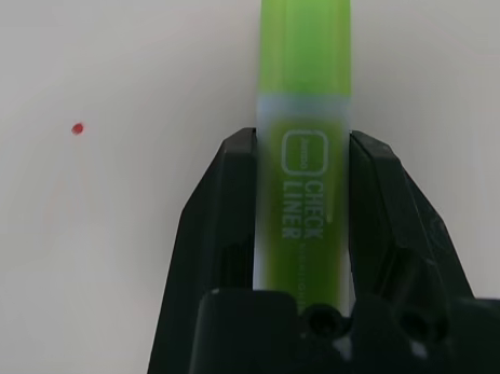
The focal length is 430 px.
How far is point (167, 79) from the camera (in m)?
0.153
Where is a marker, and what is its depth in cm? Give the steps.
Position in the image: (303, 100)
Edges: (257, 144), (347, 146)
Size in pixels = sqrt((347 - 257)^2 + (146 - 144)^2) = 90 px
Real size ≈ 2.2 cm
Depth = focal length * real size / size in pixels = 430 * 2.2 / 90 = 10.5 cm
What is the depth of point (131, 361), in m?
0.131
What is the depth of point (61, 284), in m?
0.141
